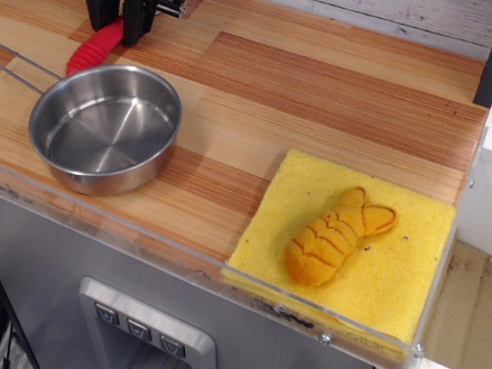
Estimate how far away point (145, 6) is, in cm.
49.2
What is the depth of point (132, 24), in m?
0.504
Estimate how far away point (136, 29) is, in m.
0.506
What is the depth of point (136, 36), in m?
0.511
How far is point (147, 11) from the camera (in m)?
0.500
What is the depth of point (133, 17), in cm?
50.0
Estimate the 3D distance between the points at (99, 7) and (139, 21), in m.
0.034
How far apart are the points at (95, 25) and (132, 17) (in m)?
0.037
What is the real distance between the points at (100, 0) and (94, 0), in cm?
0.4
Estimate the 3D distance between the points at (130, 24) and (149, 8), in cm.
1.9
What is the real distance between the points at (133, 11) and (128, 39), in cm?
2.8
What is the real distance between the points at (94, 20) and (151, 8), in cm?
4.9
